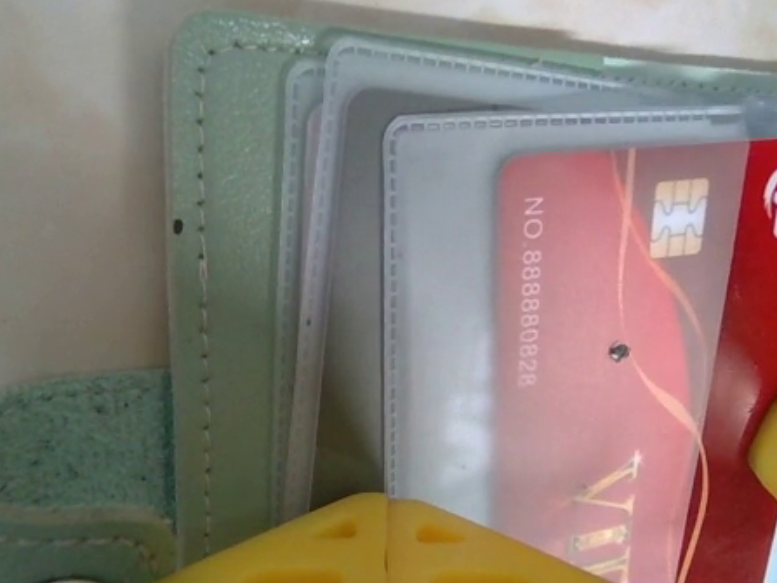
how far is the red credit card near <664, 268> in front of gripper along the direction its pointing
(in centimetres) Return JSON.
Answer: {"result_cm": 1.8}
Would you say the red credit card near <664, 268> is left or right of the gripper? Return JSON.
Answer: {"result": "right"}
